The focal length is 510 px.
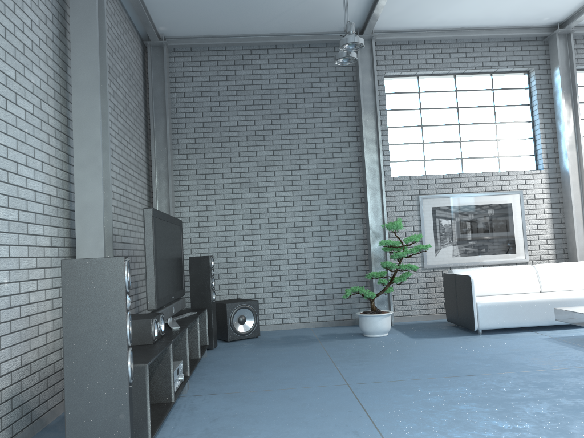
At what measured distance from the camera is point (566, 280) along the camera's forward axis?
627cm

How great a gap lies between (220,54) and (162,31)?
0.84 metres

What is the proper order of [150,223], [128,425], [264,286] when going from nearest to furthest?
[128,425]
[150,223]
[264,286]

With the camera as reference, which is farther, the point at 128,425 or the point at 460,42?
the point at 460,42

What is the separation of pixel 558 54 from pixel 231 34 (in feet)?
14.8

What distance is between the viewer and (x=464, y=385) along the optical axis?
365 centimetres

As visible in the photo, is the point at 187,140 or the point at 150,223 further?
the point at 187,140

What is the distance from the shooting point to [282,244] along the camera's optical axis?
690 cm

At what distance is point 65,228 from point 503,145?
240 inches

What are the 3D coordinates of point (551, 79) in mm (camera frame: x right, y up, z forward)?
(3738, 2011, 7293)

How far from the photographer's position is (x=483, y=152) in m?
7.36

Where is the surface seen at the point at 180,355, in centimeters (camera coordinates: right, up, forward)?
(-87, -106, 393)

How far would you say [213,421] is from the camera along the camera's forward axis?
10.4 ft

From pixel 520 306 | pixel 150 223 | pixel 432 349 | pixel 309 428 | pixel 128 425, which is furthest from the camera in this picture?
pixel 520 306

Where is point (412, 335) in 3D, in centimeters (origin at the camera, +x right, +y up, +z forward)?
(139, -134, 581)

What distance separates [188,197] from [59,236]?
327 cm

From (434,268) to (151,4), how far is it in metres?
4.94

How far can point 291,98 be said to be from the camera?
7.05m

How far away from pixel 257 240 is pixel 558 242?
13.9ft

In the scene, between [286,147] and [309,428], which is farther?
[286,147]

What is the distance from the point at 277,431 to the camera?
2.92 meters

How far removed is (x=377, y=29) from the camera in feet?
22.7

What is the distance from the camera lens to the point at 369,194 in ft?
22.3
